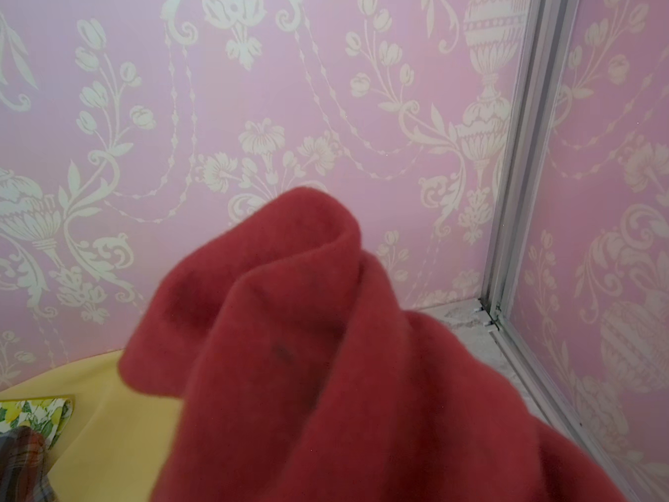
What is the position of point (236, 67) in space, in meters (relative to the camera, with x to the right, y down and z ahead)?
(-0.099, -0.177, 0.338)

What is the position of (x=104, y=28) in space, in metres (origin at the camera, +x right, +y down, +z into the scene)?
(-0.211, -0.193, 0.308)

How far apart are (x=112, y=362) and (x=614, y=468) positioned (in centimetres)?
66.7

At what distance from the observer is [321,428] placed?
7.6 cm

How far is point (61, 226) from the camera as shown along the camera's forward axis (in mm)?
408

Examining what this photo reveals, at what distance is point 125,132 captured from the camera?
360mm

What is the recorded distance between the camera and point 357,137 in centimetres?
39.6

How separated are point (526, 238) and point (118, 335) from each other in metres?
0.610

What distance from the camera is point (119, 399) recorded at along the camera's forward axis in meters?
0.469

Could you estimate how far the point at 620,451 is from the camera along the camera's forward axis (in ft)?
1.261

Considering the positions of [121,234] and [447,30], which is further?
[121,234]

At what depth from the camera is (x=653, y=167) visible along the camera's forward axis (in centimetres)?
28.0

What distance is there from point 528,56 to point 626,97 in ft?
0.362

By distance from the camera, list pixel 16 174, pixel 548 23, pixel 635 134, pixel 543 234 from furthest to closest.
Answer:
1. pixel 543 234
2. pixel 16 174
3. pixel 548 23
4. pixel 635 134

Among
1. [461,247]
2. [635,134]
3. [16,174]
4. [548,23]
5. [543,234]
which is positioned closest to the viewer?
[635,134]

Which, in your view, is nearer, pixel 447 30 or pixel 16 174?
pixel 447 30

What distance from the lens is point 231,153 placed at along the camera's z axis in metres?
0.387

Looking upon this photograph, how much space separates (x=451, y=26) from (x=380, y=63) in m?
0.084

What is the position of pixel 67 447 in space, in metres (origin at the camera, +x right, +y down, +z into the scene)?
(-0.310, 0.213, 0.420)

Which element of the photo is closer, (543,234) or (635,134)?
(635,134)

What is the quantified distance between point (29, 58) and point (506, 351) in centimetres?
63.5

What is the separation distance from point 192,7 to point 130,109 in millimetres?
117

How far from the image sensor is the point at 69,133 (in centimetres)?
35.4
